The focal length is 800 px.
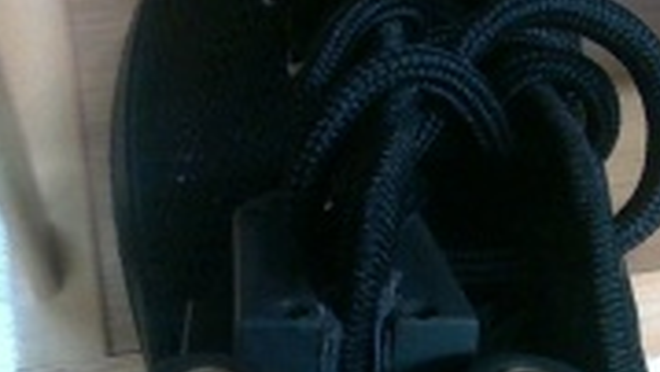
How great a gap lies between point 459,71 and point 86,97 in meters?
0.137

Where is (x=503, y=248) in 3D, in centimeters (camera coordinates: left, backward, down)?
(-2.2, -10.7, 0.8)

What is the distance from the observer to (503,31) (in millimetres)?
104

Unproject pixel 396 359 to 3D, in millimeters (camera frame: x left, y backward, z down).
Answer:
(-7, -82, 18)

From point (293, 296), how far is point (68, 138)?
0.132 metres

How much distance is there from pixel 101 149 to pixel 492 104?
0.127m

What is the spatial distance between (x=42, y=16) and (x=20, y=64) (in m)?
0.018

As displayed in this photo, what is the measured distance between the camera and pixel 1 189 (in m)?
0.143

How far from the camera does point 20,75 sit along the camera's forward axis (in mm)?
205

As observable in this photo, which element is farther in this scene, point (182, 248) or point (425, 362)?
point (182, 248)

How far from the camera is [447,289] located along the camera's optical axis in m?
0.087

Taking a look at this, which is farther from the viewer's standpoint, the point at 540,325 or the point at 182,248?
the point at 182,248

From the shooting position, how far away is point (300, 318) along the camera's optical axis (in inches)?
3.25

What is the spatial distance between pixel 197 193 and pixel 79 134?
0.284ft

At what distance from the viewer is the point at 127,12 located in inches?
8.91

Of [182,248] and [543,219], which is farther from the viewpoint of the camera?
[182,248]

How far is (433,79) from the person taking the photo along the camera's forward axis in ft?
0.319

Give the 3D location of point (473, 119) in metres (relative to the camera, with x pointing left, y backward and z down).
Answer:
(-0.017, -0.101, -0.008)

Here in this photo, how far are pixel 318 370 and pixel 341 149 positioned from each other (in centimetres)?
2.7

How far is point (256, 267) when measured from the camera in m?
0.090

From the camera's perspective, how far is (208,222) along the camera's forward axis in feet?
0.413
